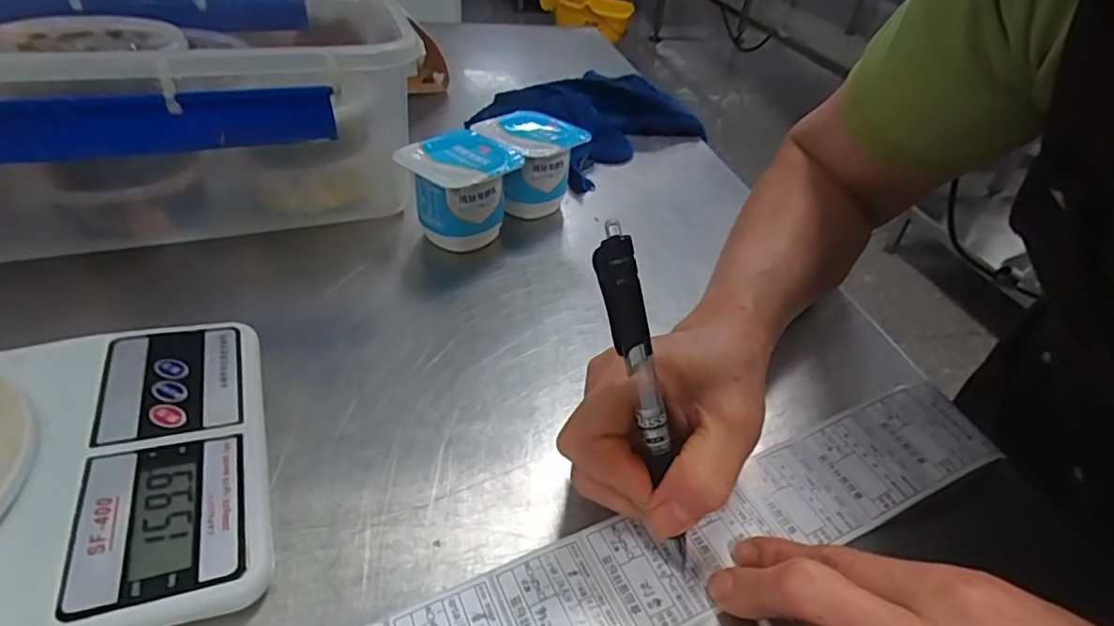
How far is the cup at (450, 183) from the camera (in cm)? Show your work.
Opposite edges: (392, 157), (524, 158)
Real size parallel to the image plane ≈ 9.3 cm
Apparent size = √((524 − 392)² + (158 − 157)²) = 132 px
Focal length ≈ 580 px
Depth = focal length × real size / apparent size = 580 × 9.3 / 132 = 40.9 cm
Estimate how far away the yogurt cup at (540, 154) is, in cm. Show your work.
Opposite edges: (473, 131), (587, 131)
Real size parallel to the image plane ≈ 8.8 cm
Apparent size = 587 − 473 = 114 px
Depth = focal length × real size / apparent size = 580 × 8.8 / 114 = 44.8 cm
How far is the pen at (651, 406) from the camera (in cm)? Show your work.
Opposite edges: (606, 221), (678, 564)
Real size parallel to the image plane ≈ 13.3 cm
Apparent size = √((678 − 606)² + (564 − 221)²) = 350 px
Depth = focal length × real size / apparent size = 580 × 13.3 / 350 = 22.0 cm
